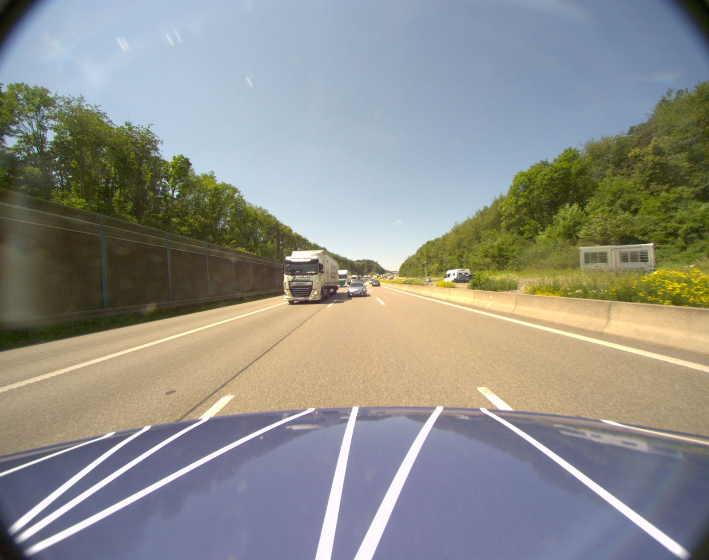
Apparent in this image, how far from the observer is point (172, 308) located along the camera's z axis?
44.9 feet

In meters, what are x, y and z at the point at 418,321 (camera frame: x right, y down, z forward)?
(2.37, 1.49, 9.47)

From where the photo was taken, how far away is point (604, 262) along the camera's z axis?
17373mm

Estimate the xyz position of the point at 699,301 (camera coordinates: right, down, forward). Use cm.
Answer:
(319, 17, 231)

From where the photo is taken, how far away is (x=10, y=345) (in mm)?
7451

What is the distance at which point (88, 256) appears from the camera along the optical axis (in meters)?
10.8

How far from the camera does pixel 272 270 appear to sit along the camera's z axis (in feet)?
110

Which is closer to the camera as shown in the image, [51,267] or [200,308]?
[51,267]

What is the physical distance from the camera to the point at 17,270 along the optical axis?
336 inches

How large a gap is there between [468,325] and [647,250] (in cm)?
1522

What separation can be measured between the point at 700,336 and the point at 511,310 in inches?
319

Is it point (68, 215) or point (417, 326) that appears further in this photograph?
point (68, 215)

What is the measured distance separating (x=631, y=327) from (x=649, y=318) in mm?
418

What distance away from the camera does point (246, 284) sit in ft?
84.8

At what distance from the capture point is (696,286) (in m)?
2.35

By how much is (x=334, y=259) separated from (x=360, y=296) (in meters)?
6.16

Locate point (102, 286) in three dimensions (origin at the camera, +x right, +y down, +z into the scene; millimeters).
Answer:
(-11615, 169, 11426)

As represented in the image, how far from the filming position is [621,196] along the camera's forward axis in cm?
3656

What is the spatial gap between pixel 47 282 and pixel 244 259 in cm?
1662

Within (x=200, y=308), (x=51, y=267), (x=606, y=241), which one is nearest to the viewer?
(x=51, y=267)

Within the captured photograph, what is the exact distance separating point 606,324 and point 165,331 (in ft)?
45.0

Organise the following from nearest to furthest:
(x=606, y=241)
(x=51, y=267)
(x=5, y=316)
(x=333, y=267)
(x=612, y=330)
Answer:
1. (x=612, y=330)
2. (x=5, y=316)
3. (x=51, y=267)
4. (x=333, y=267)
5. (x=606, y=241)

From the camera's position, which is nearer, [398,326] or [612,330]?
[612,330]
